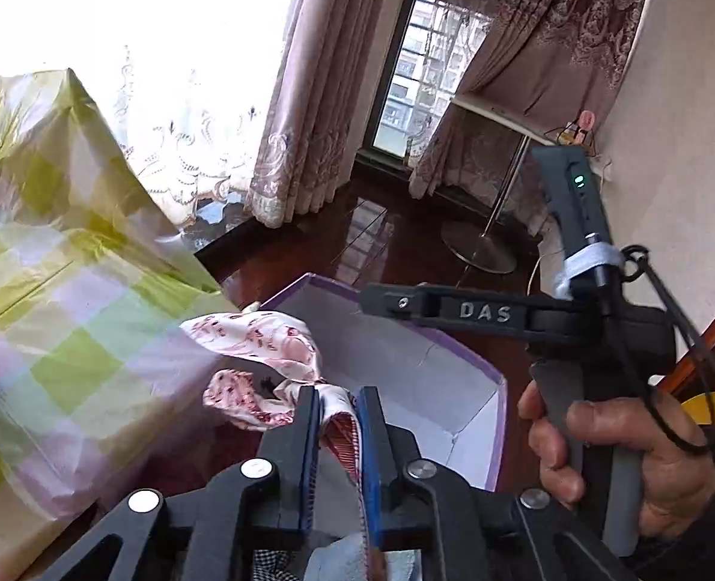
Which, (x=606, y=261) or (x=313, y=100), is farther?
(x=313, y=100)

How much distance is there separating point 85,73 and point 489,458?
93.8cm

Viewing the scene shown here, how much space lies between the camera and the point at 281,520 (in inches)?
2.63

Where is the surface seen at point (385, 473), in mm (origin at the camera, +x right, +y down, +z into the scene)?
(7, 42, 78)

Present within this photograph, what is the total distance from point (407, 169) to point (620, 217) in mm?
1192

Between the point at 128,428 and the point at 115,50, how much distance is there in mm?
807

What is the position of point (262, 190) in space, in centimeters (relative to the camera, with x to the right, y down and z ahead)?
(-32.9, -35.3, 124.1)

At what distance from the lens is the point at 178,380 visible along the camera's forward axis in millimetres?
220

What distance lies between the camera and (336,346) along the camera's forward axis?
0.424m

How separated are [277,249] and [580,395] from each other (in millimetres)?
1309

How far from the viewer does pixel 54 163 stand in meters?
0.268

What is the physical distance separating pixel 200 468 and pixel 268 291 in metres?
0.940

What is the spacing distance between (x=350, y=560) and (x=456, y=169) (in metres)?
1.964

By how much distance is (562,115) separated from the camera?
4.644ft

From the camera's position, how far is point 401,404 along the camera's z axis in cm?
42.5

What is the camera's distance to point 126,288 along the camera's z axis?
0.262 metres

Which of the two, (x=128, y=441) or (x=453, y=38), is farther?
(x=453, y=38)

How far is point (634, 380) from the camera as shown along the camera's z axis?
0.403ft

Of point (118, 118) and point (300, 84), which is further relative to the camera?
point (300, 84)

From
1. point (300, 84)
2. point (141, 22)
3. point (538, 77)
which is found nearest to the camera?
point (141, 22)

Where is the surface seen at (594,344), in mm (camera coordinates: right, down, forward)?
(101, 22, 132)

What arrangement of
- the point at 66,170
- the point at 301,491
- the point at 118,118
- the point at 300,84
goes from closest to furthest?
the point at 301,491 < the point at 66,170 < the point at 118,118 < the point at 300,84

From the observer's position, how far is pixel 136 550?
46mm
